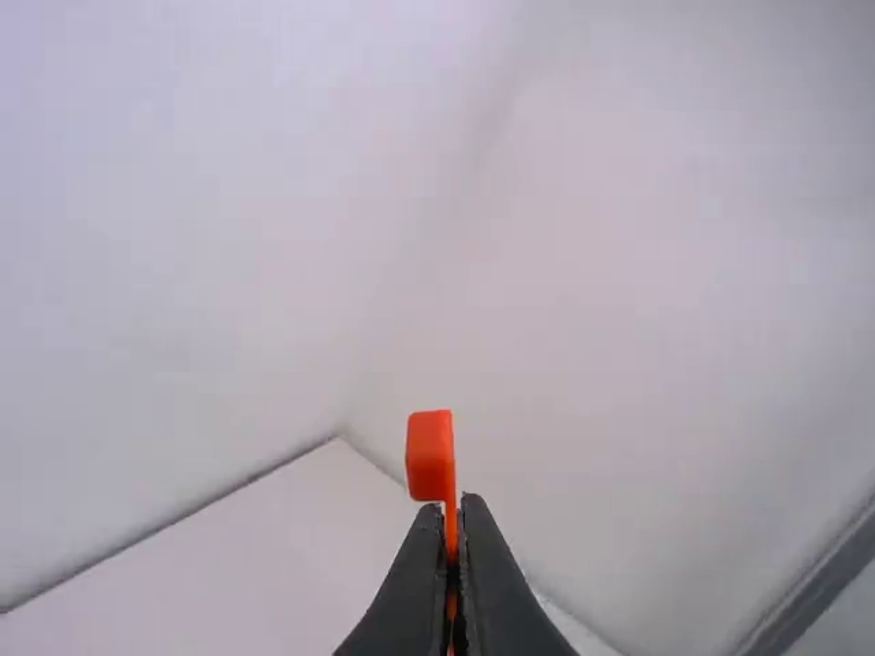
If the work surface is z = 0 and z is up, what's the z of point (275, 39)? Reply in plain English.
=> It's 55.7 centimeters up.
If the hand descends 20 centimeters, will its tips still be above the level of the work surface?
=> yep
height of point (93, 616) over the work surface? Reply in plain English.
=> It's 0.0 centimeters up.
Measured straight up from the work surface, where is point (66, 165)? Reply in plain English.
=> Its height is 41.7 centimeters.
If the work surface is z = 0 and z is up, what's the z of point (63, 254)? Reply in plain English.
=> It's 35.6 centimeters up.
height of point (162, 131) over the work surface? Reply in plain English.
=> It's 45.8 centimeters up.
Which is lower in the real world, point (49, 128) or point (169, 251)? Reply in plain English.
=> Point (169, 251) is lower.
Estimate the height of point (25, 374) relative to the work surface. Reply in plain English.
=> It's 25.9 centimeters up.
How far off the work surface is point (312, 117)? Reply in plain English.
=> It's 51.8 centimeters up.
